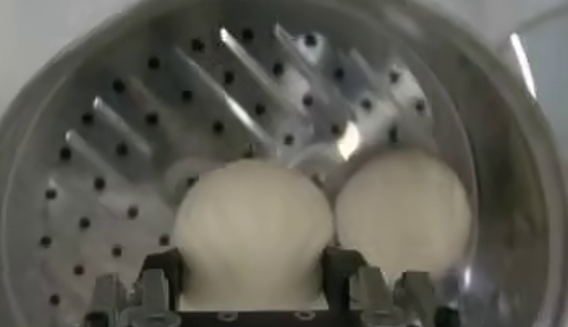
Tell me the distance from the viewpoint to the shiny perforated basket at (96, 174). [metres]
Looks like 0.284 metres.
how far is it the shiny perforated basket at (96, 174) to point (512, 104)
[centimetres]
My estimate is 21.3 centimetres.
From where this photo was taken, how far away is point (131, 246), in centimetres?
It's about 30.0 centimetres away.
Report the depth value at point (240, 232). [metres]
I'd estimate 0.214 metres.
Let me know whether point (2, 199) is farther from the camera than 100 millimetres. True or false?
true
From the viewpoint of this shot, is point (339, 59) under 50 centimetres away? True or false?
true
